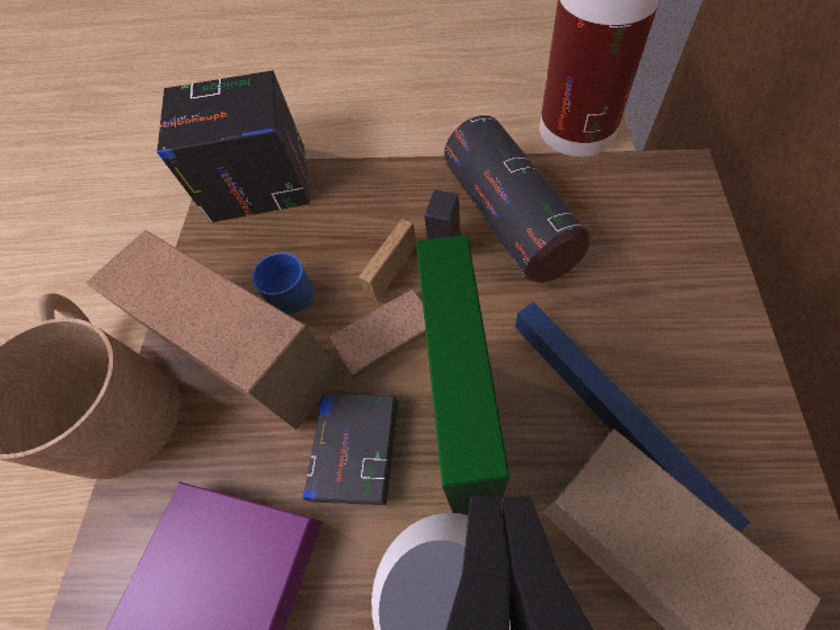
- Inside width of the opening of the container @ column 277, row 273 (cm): 3.2 cm
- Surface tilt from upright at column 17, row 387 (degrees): 0 deg
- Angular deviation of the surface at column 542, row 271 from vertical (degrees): 0 deg
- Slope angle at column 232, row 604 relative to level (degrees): 0 deg
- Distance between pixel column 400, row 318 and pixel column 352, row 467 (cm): 10.5 cm
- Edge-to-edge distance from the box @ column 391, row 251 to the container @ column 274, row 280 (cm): 3.9 cm
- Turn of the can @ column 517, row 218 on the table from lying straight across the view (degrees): 65 deg
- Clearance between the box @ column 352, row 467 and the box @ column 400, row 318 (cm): 1.5 cm
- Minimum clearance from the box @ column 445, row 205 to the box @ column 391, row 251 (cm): 1.3 cm
